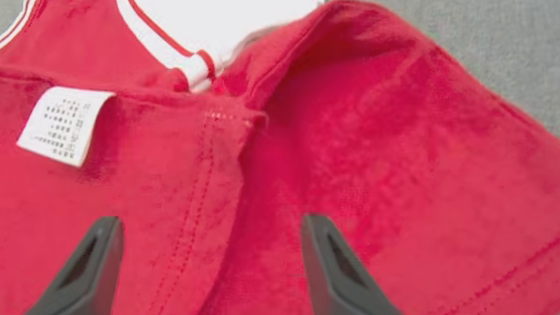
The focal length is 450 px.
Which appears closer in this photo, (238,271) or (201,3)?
(238,271)

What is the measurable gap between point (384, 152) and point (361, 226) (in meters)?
0.031

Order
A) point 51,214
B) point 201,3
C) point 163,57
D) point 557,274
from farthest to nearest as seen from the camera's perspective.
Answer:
point 201,3 > point 163,57 > point 51,214 > point 557,274

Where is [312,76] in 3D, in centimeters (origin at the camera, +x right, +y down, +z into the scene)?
(1.4, -3.4, 20.4)

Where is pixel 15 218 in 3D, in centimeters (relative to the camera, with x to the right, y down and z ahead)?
(-12.9, 2.9, 20.0)

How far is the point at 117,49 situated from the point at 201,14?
0.055 metres

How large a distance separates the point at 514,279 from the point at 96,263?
4.71 inches

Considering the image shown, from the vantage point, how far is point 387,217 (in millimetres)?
168

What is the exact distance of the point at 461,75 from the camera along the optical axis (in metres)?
0.188

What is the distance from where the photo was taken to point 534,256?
0.478 feet

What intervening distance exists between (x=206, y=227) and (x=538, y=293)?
10.6cm

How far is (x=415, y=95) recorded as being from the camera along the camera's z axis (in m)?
0.189

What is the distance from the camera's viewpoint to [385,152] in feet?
0.594

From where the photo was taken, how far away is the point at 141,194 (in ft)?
0.621

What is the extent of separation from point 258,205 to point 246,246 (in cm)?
1.8

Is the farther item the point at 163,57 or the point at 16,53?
the point at 16,53

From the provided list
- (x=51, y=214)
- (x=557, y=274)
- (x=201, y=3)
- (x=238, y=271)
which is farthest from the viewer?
(x=201, y=3)

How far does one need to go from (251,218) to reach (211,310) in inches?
1.56

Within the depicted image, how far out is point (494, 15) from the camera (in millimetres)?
219

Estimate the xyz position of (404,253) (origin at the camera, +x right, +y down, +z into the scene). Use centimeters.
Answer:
(4.1, 3.2, 15.8)

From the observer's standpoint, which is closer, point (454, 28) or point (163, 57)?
point (454, 28)

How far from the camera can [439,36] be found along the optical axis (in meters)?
0.217

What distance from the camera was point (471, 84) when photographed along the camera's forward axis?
0.606ft
